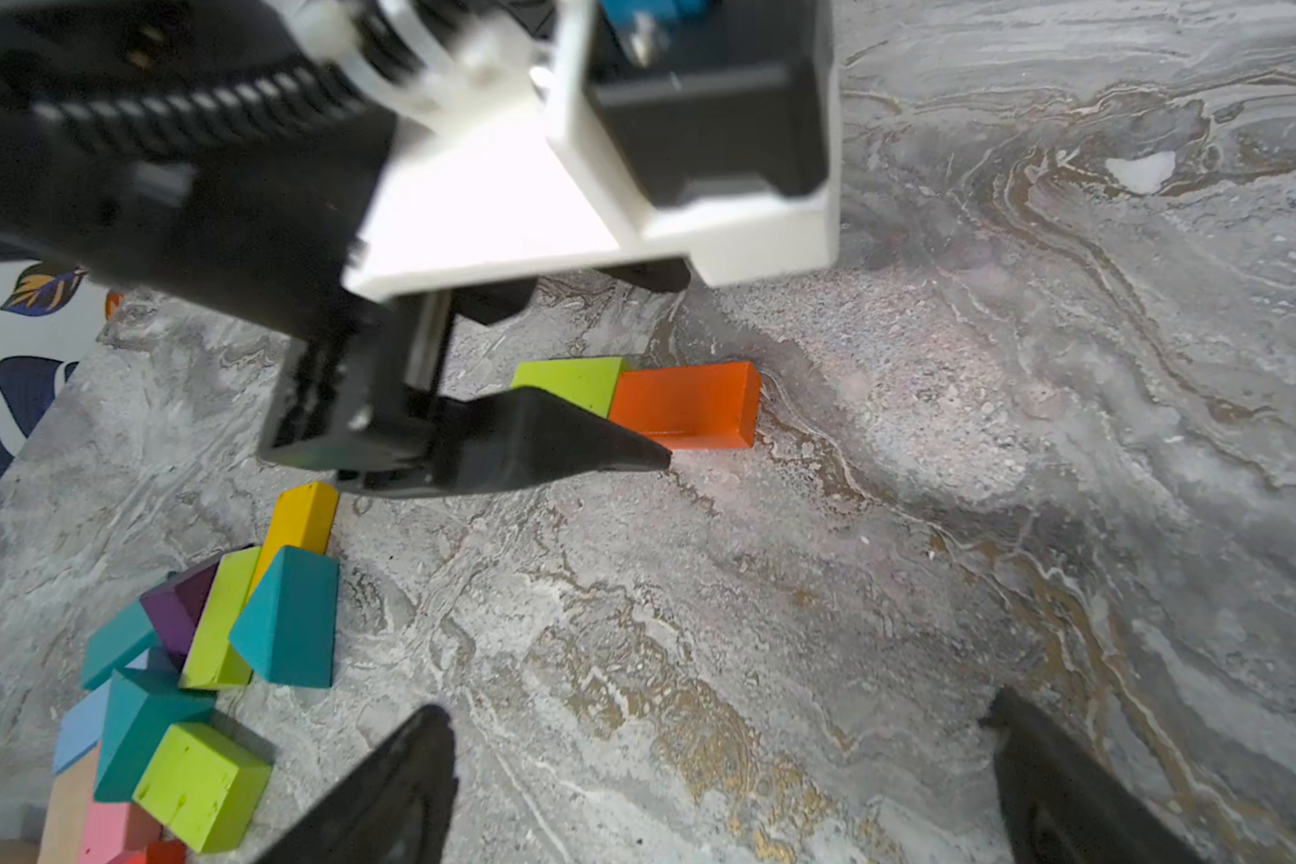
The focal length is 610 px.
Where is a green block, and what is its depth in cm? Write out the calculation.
Position in the image: (213, 663)
Edge pixels: (214, 689), (223, 557)
Size in pixels = √((223 - 214)² + (689 - 557)²) = 132 px
Physical size ≈ 6.3 cm
Depth = focal length · physical size / size in pixels = 610 · 6.3 / 132 = 29.1 cm
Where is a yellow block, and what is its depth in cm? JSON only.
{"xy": [304, 511], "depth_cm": 31.0}
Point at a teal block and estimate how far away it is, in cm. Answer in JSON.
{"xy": [286, 625], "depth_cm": 26.5}
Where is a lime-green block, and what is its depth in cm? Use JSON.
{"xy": [202, 784], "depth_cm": 25.6}
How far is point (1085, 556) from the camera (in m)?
0.179
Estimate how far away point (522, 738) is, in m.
0.223
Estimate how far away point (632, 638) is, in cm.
22.3
